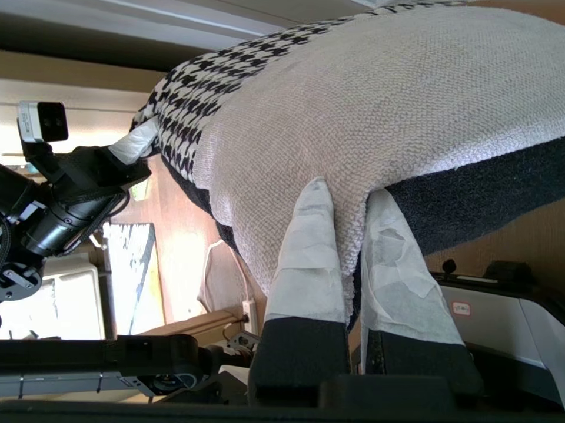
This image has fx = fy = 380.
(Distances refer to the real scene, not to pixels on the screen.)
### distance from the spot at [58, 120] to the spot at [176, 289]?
1.98 metres.

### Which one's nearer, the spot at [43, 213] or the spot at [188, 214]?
The spot at [43, 213].

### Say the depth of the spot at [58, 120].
0.45 metres.

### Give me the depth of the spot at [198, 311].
2.07 metres.

